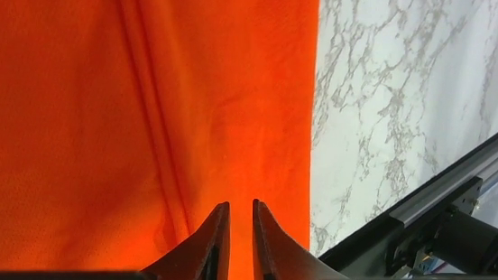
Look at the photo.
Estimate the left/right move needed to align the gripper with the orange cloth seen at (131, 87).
Left: 4.4 centimetres
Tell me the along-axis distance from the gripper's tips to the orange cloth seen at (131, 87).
Around 3.6 centimetres
